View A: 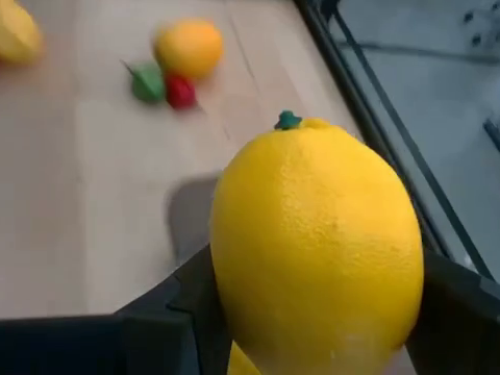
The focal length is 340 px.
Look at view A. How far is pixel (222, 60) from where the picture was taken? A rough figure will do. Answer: ~389 millimetres
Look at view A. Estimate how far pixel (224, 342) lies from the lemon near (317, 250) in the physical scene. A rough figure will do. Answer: ~34 millimetres
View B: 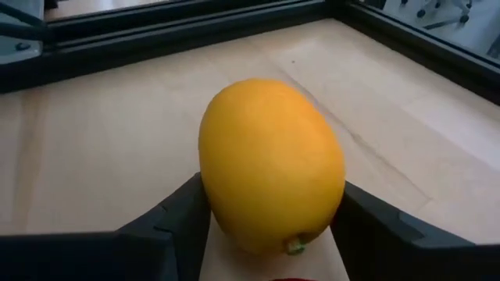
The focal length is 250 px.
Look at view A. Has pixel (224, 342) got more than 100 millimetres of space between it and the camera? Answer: no
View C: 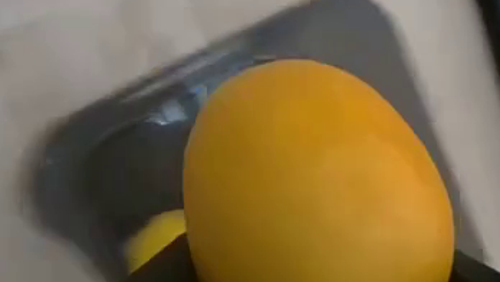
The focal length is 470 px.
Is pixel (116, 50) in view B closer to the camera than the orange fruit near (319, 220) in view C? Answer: no
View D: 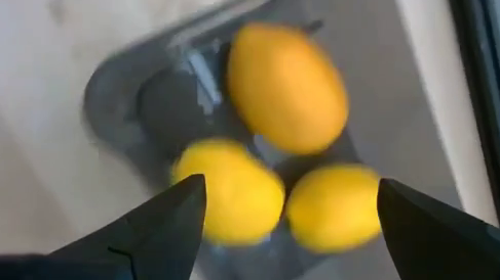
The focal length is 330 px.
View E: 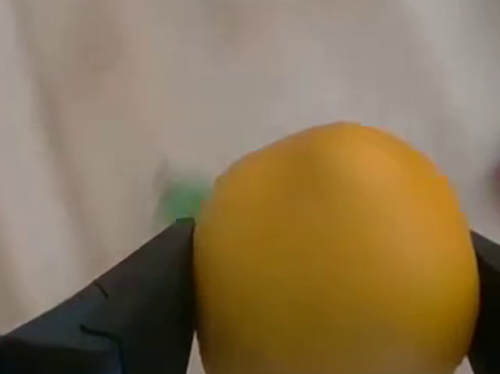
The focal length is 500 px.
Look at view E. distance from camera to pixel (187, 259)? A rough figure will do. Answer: ~89 millimetres
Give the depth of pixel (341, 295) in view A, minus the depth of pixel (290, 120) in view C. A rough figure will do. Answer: -21 millimetres
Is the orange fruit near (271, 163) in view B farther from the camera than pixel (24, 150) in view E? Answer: no
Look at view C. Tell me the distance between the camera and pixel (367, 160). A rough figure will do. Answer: ~80 millimetres
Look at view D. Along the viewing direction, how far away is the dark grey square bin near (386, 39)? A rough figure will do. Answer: ~219 millimetres
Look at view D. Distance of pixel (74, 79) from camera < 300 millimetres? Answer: yes
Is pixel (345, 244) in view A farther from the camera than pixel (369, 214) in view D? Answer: no
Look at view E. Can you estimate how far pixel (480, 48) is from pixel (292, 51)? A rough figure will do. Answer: ~93 millimetres
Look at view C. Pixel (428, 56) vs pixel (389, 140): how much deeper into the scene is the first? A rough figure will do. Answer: ~182 millimetres
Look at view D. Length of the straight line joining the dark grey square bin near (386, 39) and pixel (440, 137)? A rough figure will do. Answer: ~94 millimetres
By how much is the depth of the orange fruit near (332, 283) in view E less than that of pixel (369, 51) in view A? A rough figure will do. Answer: 1977 millimetres
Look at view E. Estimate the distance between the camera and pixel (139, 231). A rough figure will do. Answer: ~256 millimetres
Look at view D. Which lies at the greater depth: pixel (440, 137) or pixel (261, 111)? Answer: pixel (440, 137)
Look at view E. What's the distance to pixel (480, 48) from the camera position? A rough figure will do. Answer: ~234 millimetres
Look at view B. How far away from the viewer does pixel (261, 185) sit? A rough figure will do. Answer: ~74 millimetres
